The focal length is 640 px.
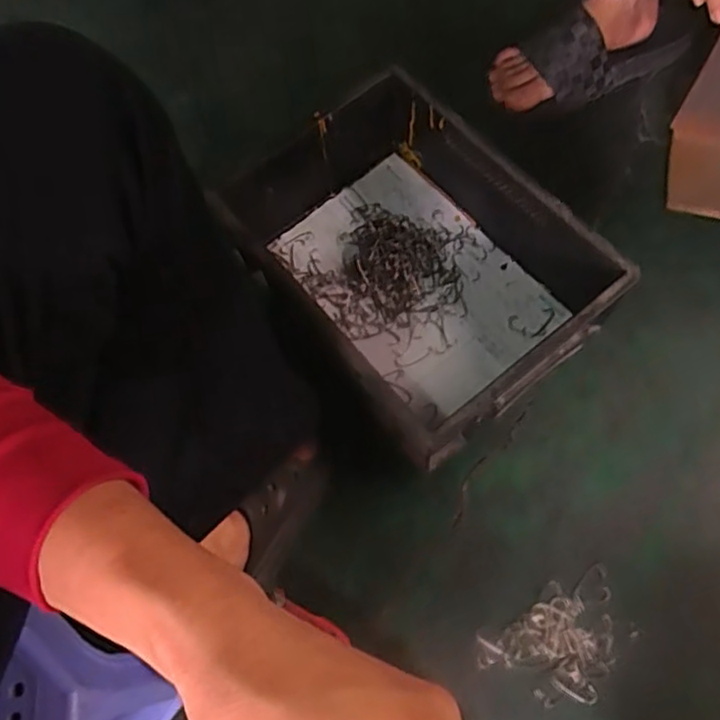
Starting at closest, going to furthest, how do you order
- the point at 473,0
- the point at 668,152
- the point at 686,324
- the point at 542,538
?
the point at 542,538 → the point at 686,324 → the point at 668,152 → the point at 473,0

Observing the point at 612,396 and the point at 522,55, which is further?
the point at 522,55

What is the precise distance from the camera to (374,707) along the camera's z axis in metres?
0.18

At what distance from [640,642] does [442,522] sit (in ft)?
0.67

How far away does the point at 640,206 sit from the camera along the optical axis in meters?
0.72

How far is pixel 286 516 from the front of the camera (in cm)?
55.8

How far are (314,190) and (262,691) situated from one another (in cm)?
60.2

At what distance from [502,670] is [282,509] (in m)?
0.23

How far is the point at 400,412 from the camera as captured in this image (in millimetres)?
525

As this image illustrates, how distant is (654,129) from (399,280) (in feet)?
1.26

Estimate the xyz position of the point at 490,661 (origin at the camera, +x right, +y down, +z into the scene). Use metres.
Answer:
(0.112, 0.260, 0.556)

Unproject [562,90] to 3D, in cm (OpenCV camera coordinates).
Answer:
(23.5, -31.2, 74.4)

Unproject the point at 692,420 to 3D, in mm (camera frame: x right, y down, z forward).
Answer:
(333, 61, 644)

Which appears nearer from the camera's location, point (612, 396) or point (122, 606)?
point (122, 606)

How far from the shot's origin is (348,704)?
0.603ft

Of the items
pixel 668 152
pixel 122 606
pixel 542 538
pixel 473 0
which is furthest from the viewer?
pixel 473 0

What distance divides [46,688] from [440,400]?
399mm

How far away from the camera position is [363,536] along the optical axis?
587 mm

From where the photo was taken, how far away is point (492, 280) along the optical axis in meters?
0.69

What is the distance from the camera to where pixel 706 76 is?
2.239ft

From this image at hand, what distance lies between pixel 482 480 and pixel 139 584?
1.489 feet

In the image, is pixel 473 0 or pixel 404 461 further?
pixel 473 0

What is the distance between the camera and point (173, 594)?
0.674 feet
